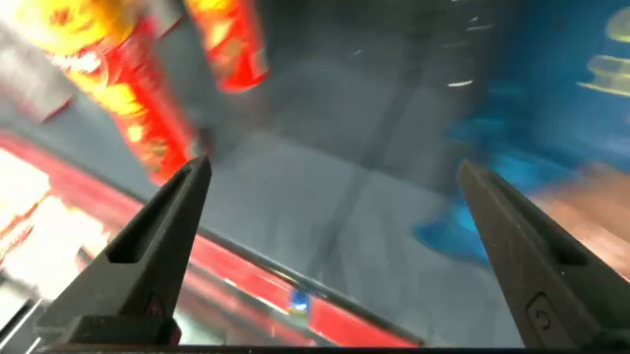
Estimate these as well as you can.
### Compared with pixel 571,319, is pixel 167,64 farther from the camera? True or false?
true

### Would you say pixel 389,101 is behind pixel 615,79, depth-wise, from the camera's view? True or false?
true

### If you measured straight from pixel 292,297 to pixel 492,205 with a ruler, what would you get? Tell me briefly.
Close to 22.2 cm.

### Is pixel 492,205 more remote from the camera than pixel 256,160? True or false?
false

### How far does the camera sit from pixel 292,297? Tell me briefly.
Close to 28.5 cm.

